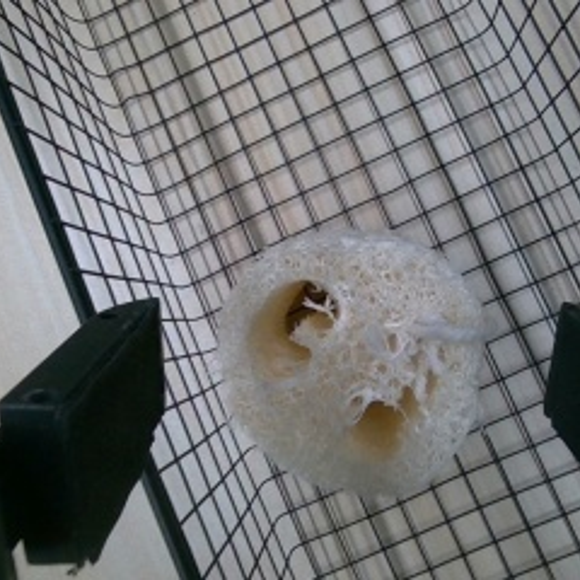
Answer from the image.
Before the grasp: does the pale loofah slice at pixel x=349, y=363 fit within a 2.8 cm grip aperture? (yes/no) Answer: no
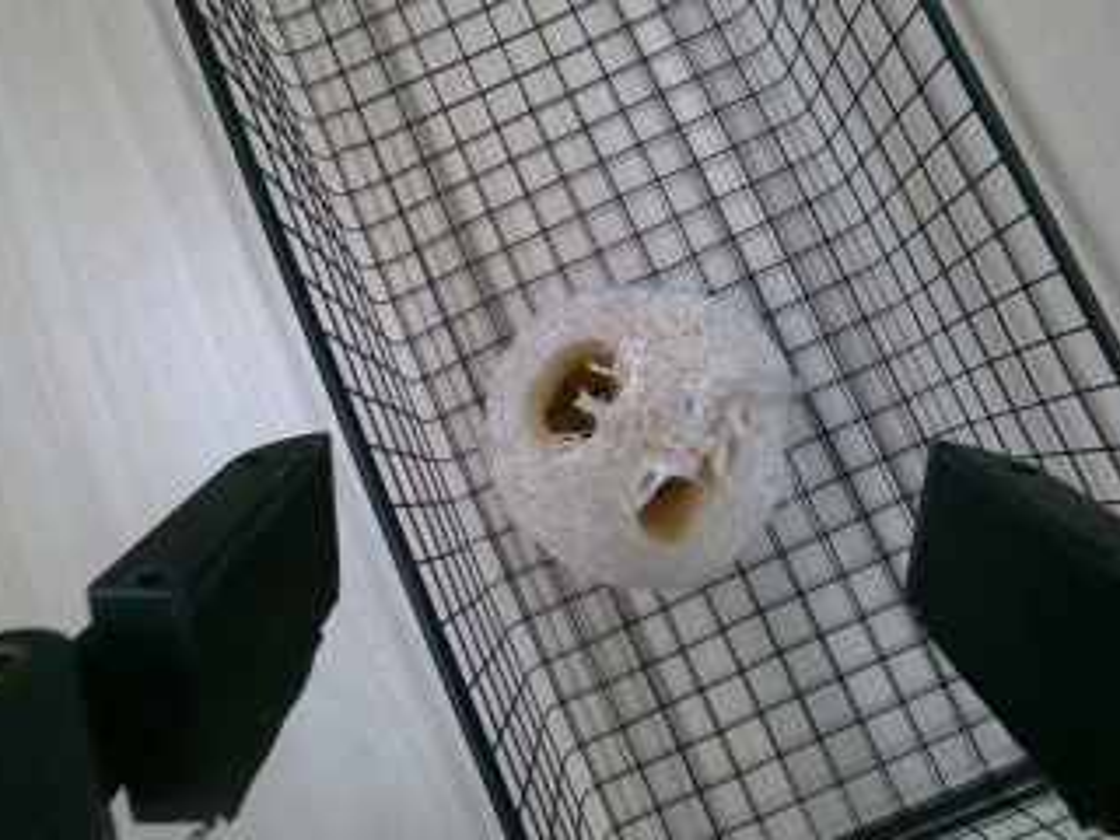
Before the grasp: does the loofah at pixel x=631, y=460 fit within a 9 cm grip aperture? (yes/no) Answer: yes
